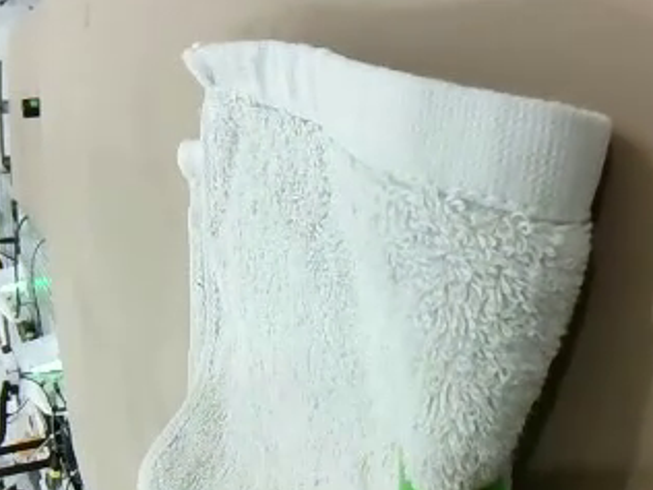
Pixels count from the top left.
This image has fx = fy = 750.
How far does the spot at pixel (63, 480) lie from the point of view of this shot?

198 centimeters.

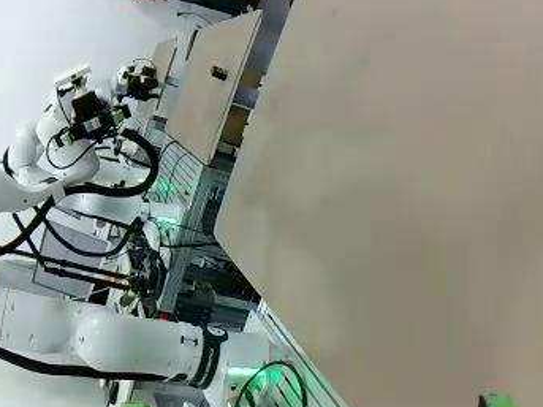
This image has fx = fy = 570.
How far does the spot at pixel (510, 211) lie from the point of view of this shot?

49 centimeters.

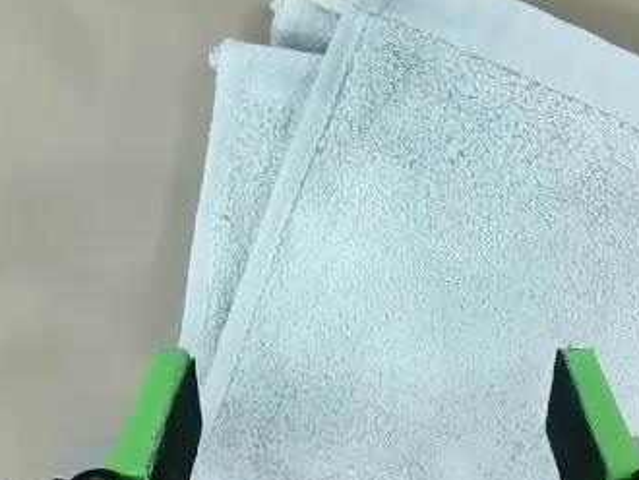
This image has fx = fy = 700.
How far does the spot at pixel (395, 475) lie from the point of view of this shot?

24 centimeters.

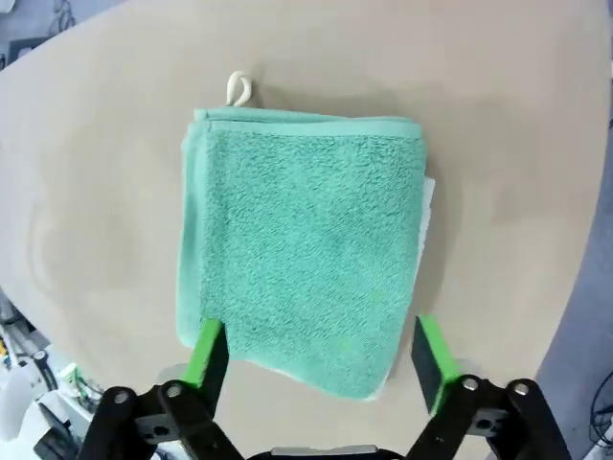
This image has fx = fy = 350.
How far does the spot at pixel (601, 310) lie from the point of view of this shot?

80 centimeters.

